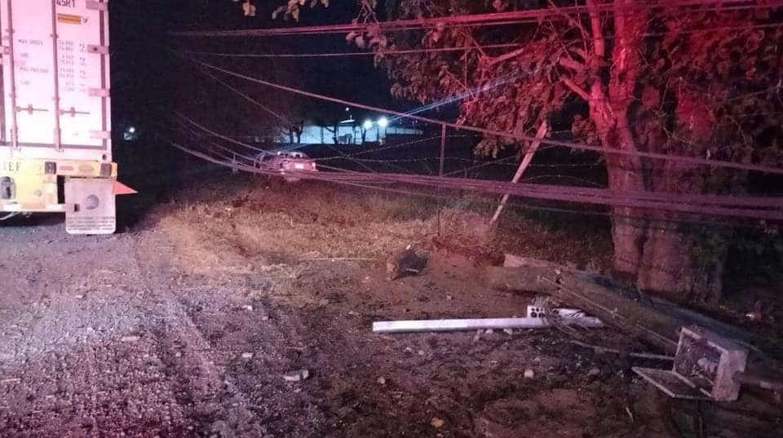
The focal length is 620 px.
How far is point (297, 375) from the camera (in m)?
5.141
